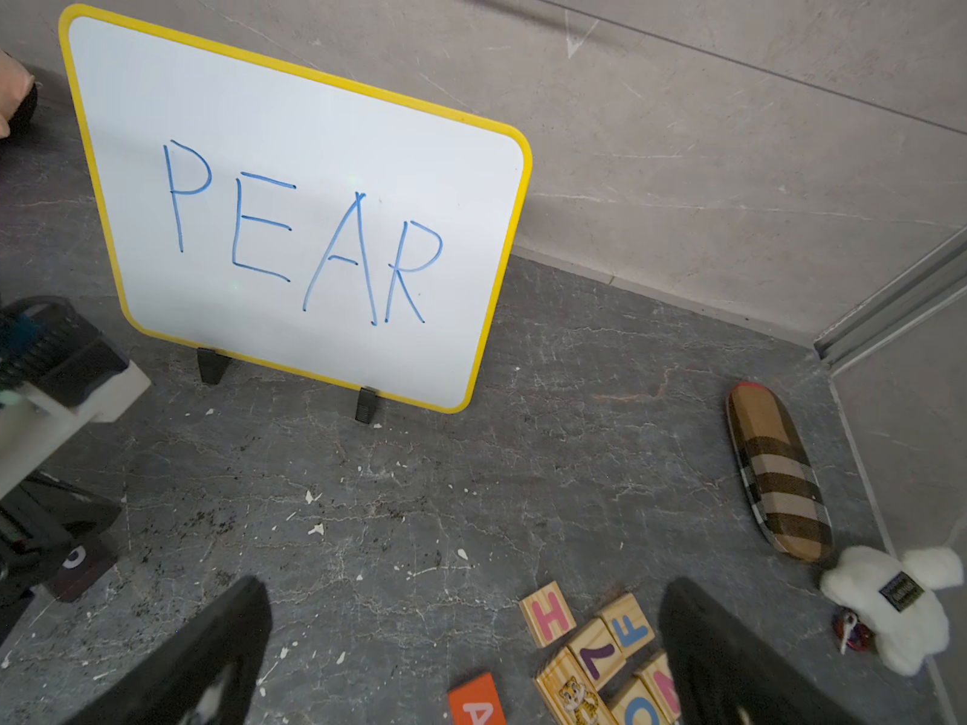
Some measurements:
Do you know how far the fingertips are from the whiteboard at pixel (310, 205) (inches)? Something like 10.5 inches.
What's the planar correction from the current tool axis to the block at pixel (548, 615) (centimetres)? The gripper should go 5.3 centimetres right and 19.3 centimetres down.
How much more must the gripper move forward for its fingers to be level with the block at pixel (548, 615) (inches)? Around 4.8 inches forward.
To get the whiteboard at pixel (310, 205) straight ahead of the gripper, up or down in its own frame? It's up.
